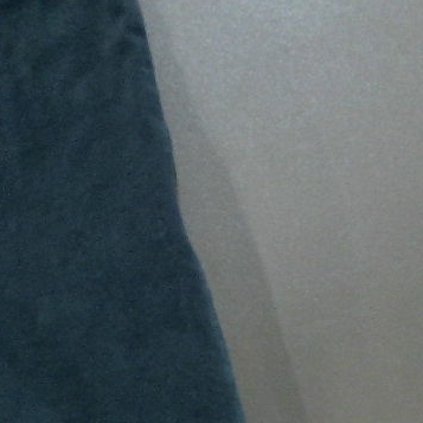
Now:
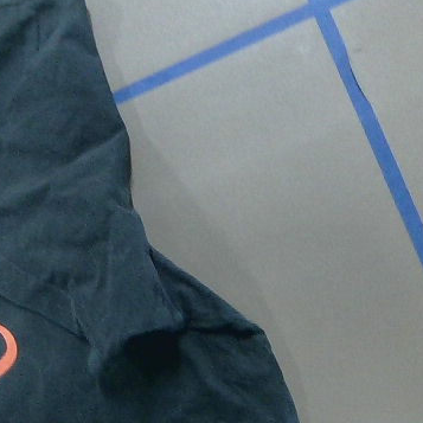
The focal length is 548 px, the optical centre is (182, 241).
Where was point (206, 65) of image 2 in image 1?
out of view
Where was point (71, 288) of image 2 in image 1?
out of view
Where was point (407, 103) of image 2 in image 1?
out of view
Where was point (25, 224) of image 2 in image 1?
out of view
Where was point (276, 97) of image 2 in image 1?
out of view
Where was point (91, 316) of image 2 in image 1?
out of view
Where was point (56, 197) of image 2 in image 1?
out of view
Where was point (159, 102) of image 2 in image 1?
out of view
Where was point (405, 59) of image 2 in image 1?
out of view
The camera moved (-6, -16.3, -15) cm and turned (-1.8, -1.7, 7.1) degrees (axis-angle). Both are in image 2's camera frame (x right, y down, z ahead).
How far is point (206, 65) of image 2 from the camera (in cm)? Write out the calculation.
Same point in image 1: out of view, so can't triangulate
Estimated depth ≈ 36.5 cm
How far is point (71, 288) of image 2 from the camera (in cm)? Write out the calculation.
Same point in image 1: out of view, so can't triangulate
Estimated depth ≈ 36.3 cm
